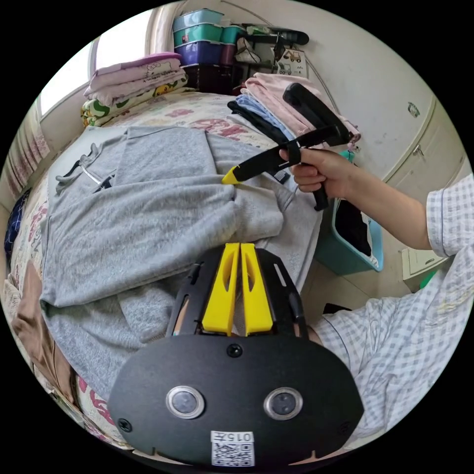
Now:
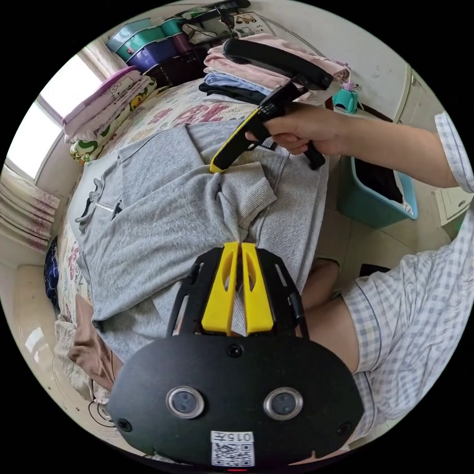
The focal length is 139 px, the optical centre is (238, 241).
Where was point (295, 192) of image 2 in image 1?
[295, 225]
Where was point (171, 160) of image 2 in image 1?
[182, 157]
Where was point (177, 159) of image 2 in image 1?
[190, 158]
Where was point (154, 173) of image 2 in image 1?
[160, 162]
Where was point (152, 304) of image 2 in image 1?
[117, 304]
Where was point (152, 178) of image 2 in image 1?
[156, 167]
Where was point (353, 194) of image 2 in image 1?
[328, 242]
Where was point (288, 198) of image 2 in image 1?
[289, 229]
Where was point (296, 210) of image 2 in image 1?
[294, 241]
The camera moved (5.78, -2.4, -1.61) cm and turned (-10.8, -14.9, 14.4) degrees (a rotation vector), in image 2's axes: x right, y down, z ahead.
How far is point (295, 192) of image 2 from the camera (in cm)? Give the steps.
In image 1: (295, 225)
Lens distortion: too large to triangulate
Estimated depth ≈ 23.4 cm
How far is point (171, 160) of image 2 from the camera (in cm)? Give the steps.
In image 1: (182, 157)
Lens distortion: too large to triangulate
Estimated depth ≈ 31.6 cm
